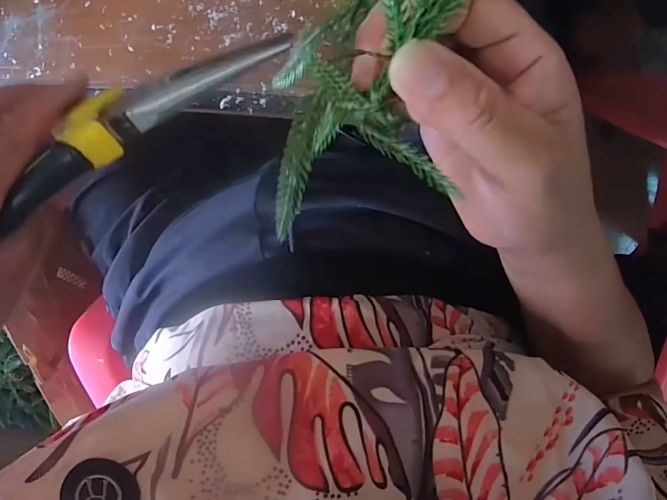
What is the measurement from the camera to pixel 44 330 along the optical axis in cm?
43.1

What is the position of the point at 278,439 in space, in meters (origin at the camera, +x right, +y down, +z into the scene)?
(-0.022, 0.088, 0.200)

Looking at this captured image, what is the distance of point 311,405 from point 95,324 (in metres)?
0.286

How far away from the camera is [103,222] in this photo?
390 millimetres

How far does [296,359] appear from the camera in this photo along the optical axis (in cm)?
21.9

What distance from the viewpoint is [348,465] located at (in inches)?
7.24

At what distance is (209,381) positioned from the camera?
0.211 m

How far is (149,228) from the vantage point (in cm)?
37.2

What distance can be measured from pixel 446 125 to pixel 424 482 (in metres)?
0.151

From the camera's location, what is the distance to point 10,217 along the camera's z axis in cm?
13.7

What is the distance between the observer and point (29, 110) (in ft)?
0.440

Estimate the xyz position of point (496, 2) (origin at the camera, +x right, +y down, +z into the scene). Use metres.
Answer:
(0.056, -0.077, 0.126)

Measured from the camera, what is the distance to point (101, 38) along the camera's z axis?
23.5 centimetres

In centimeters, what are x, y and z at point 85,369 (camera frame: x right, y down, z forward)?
(-23.6, 12.2, 39.2)
